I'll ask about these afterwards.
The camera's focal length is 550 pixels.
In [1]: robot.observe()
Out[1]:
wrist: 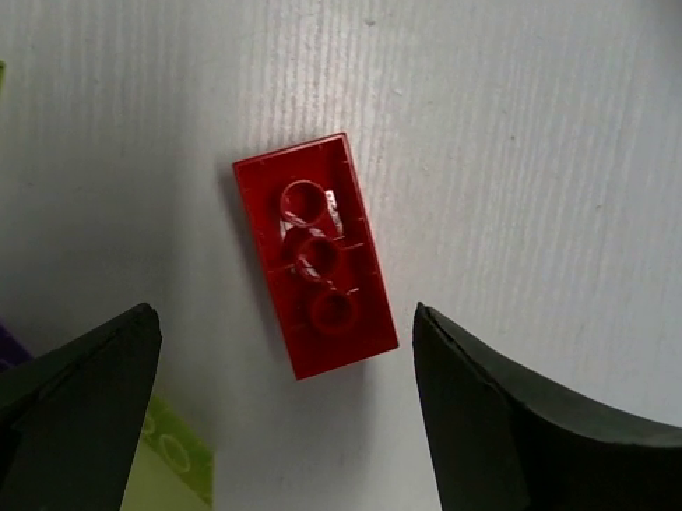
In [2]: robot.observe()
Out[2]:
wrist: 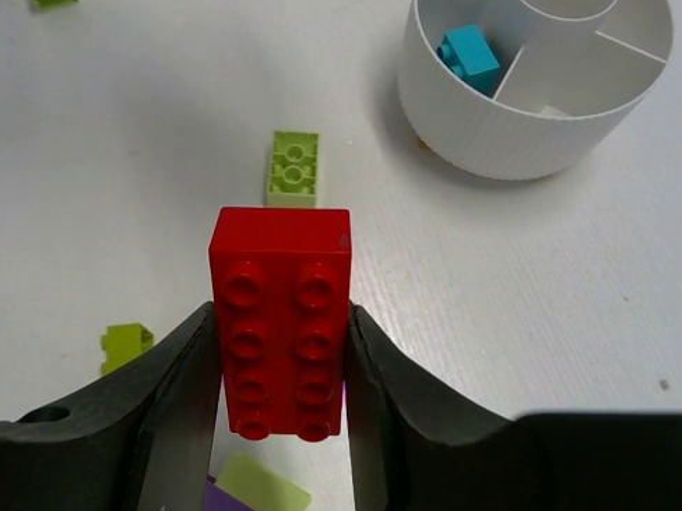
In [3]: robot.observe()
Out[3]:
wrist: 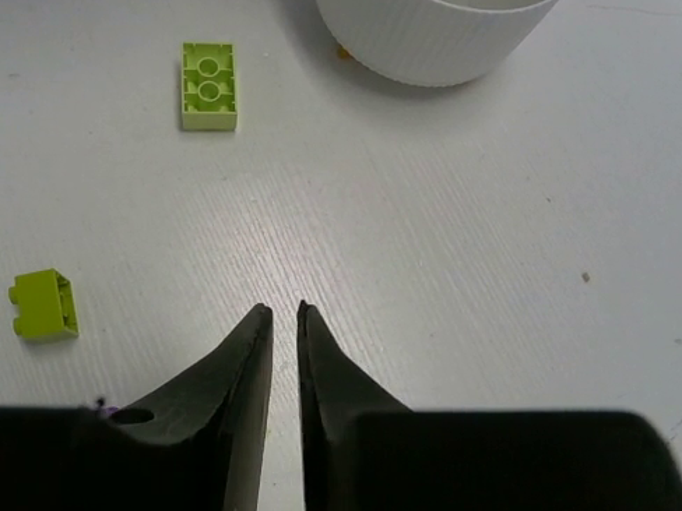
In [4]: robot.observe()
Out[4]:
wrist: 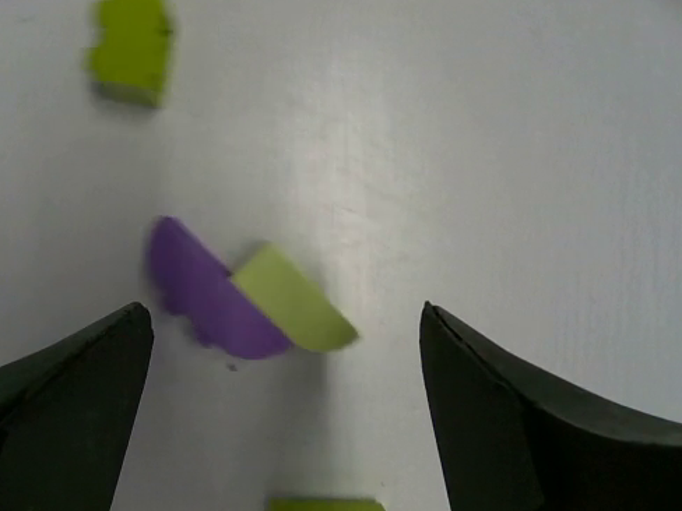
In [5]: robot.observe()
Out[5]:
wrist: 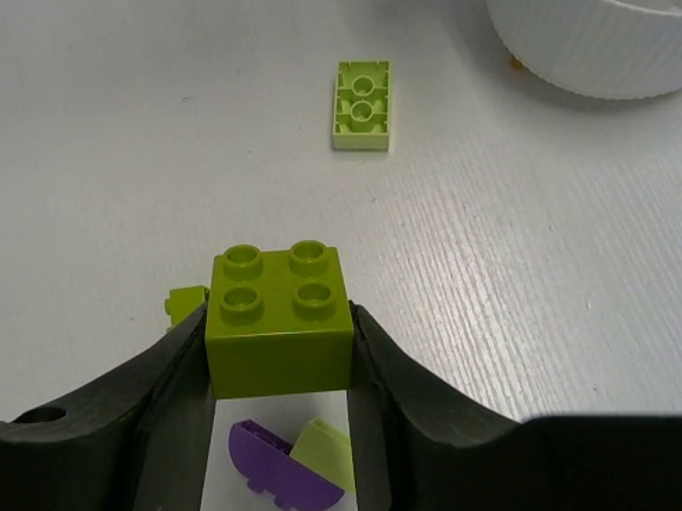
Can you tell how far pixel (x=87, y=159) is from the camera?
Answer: Around 344 millimeters.
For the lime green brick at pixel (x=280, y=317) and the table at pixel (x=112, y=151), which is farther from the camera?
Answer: That's the table.
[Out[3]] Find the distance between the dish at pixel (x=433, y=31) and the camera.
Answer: About 293 millimeters.
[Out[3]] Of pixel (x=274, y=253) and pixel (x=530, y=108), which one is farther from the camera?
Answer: That's pixel (x=530, y=108).
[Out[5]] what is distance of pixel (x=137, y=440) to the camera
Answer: Its depth is about 72 millimeters.
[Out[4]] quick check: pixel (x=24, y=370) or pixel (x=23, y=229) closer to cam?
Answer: Pretty sure it's pixel (x=24, y=370).
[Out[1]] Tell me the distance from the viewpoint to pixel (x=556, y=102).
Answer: About 182 millimeters from the camera.
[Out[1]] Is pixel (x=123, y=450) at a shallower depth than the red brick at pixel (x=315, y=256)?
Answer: yep
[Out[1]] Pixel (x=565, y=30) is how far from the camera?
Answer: Its depth is about 178 millimeters.
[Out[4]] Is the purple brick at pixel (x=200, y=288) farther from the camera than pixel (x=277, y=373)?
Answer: nope
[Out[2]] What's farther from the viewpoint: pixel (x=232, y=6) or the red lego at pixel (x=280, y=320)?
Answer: Pixel (x=232, y=6) is the more distant one.
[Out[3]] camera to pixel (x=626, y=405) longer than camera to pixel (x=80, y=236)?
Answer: yep
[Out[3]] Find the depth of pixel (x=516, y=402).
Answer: It's 330 millimeters away.
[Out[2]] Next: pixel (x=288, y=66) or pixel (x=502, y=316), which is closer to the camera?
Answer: I'd say pixel (x=502, y=316).
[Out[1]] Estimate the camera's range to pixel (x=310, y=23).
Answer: It's 160 millimeters away.
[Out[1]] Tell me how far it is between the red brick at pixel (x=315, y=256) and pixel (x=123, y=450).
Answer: Roughly 69 millimeters.
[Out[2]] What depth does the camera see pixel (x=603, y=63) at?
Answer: Depth: 324 millimeters.
